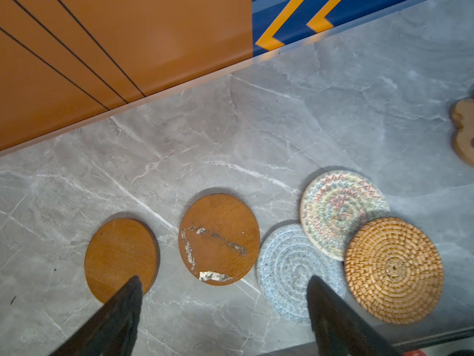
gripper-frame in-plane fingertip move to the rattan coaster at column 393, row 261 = 7.7 in right and 3.9 in down
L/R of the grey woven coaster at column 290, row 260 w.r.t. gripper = Right
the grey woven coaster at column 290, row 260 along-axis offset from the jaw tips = 4.6 in
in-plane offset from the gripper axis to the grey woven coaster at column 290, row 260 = 3.3 in right and 4.6 in down
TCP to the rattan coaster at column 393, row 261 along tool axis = 3.9 in
